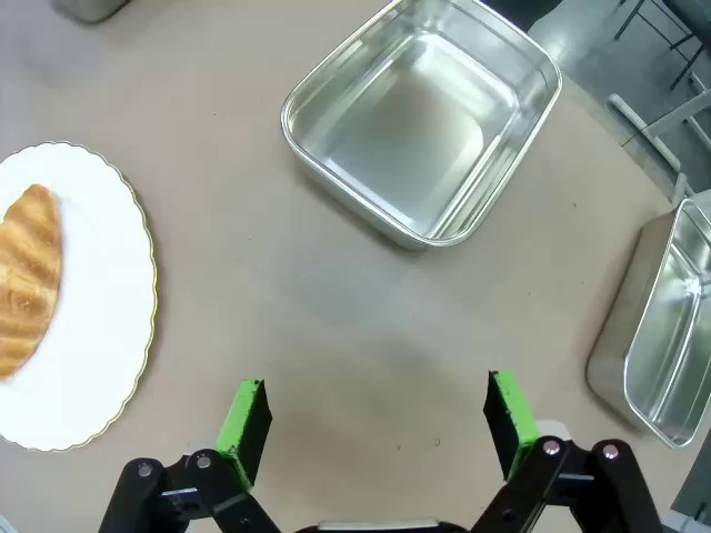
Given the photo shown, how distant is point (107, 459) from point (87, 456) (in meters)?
0.02

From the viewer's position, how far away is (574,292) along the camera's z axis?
273mm

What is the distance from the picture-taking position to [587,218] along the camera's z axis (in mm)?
283

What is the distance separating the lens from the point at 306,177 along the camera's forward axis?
0.26 meters

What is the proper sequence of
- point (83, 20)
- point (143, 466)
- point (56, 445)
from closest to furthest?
point (143, 466) < point (56, 445) < point (83, 20)

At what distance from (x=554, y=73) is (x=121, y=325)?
340 mm

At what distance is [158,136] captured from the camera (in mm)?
253

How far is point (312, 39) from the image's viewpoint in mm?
275

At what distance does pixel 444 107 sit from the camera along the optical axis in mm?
278

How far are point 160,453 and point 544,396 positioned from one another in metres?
0.27

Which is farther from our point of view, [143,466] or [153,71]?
[153,71]

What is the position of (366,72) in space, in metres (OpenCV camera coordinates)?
(0.007, -0.144, 0.262)

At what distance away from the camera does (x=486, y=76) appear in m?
0.28

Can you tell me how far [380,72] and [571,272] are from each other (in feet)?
0.68

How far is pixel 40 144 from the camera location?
227 millimetres

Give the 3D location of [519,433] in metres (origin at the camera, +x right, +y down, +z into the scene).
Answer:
(0.045, 0.044, 0.098)

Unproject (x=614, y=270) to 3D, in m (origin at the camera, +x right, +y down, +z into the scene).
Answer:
(0.209, -0.003, 0.279)

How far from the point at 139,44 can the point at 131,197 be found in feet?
0.48

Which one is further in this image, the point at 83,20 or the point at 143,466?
the point at 83,20

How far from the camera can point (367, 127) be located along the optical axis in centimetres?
26.8

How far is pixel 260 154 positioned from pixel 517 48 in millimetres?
205

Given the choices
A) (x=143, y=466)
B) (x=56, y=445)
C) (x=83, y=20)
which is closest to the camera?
(x=143, y=466)

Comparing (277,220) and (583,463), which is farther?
(277,220)
